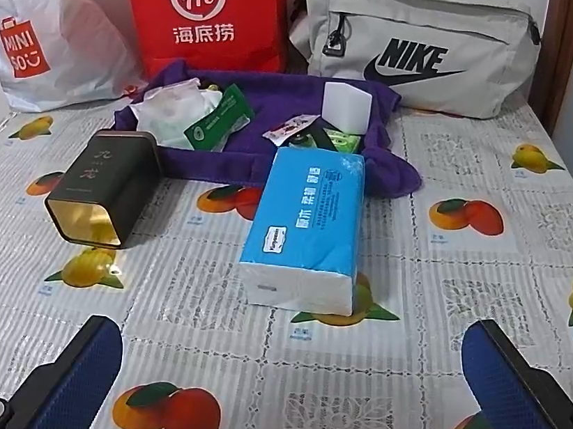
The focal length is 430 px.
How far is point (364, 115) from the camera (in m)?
0.498
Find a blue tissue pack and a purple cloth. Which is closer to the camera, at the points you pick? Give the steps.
Blue tissue pack: at (301, 244), depth ~ 32.8 cm
Purple cloth: at (277, 97), depth ~ 61.1 cm
Comparison: 32.8 < 61.1
Closer to the camera: blue tissue pack
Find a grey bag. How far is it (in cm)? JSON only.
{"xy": [452, 49], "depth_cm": 53.9}
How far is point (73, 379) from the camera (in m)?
0.081
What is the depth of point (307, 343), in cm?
32.4
